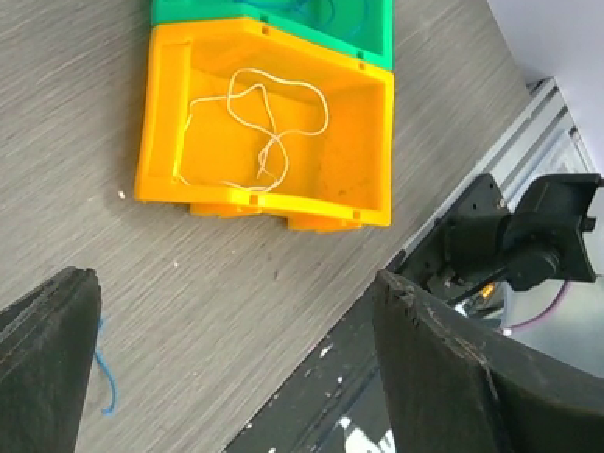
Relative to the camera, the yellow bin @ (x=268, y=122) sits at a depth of 49 cm.
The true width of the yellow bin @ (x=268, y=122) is 12 cm.
